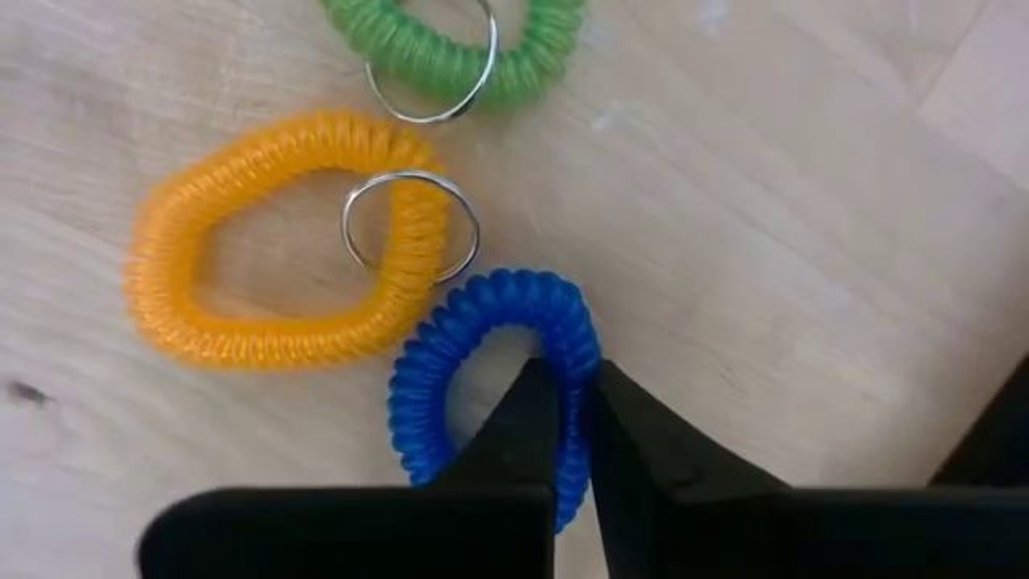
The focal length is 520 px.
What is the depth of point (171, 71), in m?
0.080
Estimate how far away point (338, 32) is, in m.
0.082
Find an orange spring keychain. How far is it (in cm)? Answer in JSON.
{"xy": [333, 139], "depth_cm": 8.3}
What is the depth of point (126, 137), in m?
0.081
